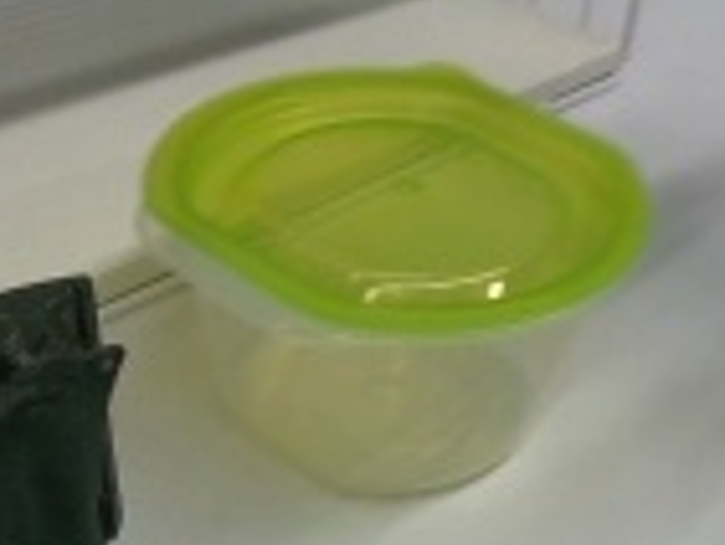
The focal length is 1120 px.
(1) Work out how far the spot at pixel (110, 295) is from the camera's viewpoint. Roughly is fine. Don't use digits.
Solution: Twenty-nine centimetres.
(2) At what distance from the camera does the spot at pixel (182, 59) appear? Roughly is fine. Don't use digits.
Solution: Thirty-nine centimetres.
(3) What's the z-distance of the spot at pixel (326, 393) from the camera? Roughly is fine. Don't use digits.
Solution: Twenty-three centimetres.
